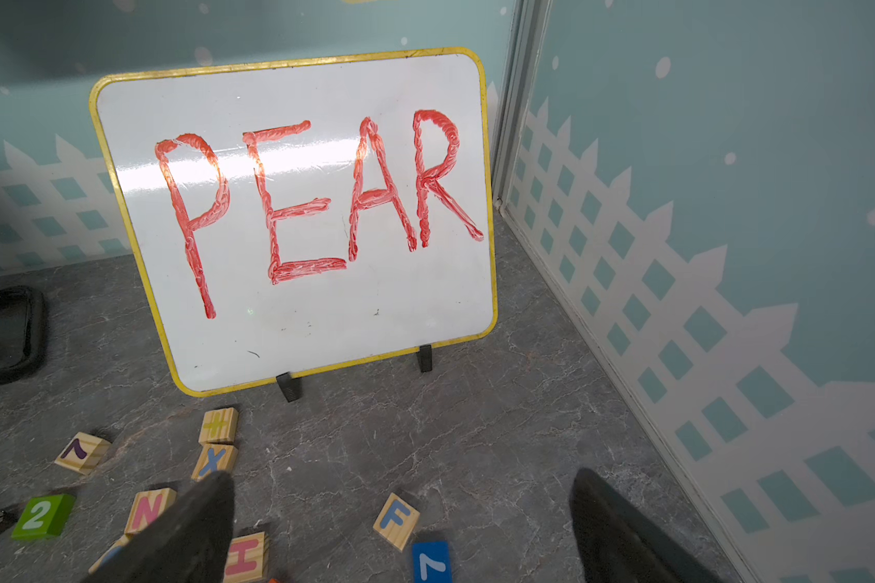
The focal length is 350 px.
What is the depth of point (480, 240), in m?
0.384
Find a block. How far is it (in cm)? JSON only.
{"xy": [395, 524], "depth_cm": 29.6}
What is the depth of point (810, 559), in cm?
27.3
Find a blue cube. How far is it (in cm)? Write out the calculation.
Position in the image: (429, 554)
Opposite edges: (413, 568), (450, 565)
Size in the image = √((450 − 413)² + (568 − 565)²) = 37 px
Physical size ≈ 3.0 cm
Distance from the camera = focal length × physical size ÷ size in the image = 350 × 3.0 ÷ 37 = 28.4 cm
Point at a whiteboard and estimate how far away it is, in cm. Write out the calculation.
Position in the image: (271, 295)
Opposite edges: (129, 237), (491, 208)
Size in the image = √((491 − 129)² + (237 − 208)²) = 363 px
Physical size ≈ 35.4 cm
Distance from the camera = focal length × physical size ÷ size in the image = 350 × 35.4 ÷ 363 = 34.1 cm
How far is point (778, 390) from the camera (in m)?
0.271
